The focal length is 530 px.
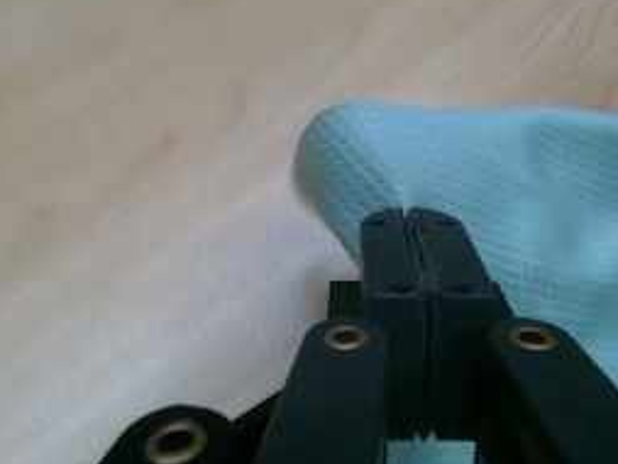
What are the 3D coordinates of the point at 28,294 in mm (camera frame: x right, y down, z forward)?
(-90, 20, 179)

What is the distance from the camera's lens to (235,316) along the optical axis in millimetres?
174

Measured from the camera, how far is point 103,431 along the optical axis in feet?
0.521

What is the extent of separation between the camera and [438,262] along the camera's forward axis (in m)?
0.089

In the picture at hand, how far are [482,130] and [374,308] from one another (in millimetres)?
75

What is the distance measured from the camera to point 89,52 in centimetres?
22.9

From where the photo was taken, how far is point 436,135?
0.129m

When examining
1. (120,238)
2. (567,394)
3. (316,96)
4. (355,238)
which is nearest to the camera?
(567,394)

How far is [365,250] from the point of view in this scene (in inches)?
3.72

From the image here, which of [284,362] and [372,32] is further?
[372,32]

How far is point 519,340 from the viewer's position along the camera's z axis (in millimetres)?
71

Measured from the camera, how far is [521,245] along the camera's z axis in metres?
0.136

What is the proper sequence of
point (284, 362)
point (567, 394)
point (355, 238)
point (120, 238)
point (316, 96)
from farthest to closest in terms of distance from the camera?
point (316, 96) → point (120, 238) → point (284, 362) → point (355, 238) → point (567, 394)

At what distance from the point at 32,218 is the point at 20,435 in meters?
0.072

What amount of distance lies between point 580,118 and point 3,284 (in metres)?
0.185

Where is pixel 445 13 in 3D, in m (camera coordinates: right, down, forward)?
(0.064, -0.102, 0.239)

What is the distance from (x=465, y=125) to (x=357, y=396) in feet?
0.303

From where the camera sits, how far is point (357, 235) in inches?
4.81

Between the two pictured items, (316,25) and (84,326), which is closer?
(84,326)

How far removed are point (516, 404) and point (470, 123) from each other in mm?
90

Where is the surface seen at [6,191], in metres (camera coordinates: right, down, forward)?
(-0.107, -0.014, 0.197)

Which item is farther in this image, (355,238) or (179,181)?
(179,181)

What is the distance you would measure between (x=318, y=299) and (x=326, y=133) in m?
0.067
